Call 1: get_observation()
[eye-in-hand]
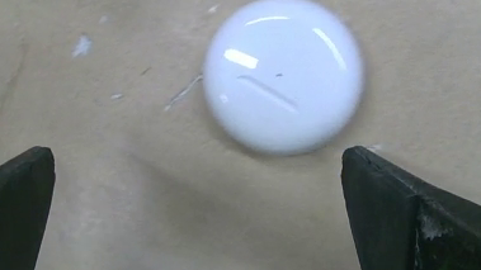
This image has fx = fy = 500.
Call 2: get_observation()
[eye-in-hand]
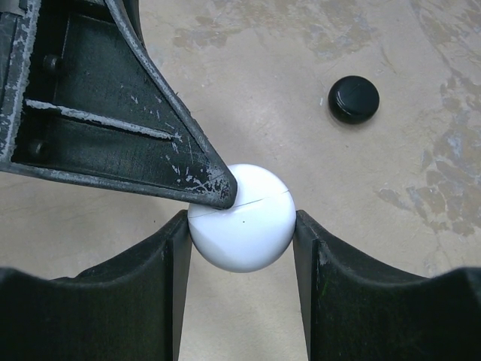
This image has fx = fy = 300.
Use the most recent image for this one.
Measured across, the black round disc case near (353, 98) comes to 48 millimetres.
